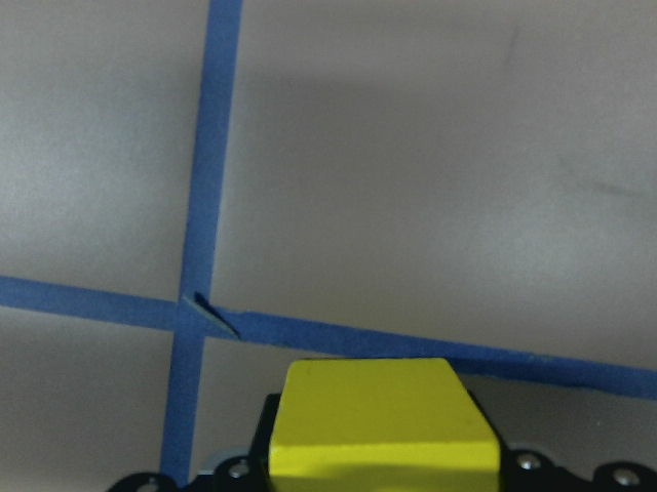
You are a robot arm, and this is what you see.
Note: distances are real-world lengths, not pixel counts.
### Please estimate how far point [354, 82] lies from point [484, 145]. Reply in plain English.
About 45 millimetres, straight-line.

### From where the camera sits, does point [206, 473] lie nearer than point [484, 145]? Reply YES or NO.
YES

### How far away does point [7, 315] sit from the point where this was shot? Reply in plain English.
158 millimetres from the camera.

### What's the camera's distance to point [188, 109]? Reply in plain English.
Roughly 149 millimetres from the viewpoint.

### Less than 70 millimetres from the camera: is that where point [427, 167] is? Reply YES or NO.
NO

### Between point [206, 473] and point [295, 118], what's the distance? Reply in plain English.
They're about 101 millimetres apart.

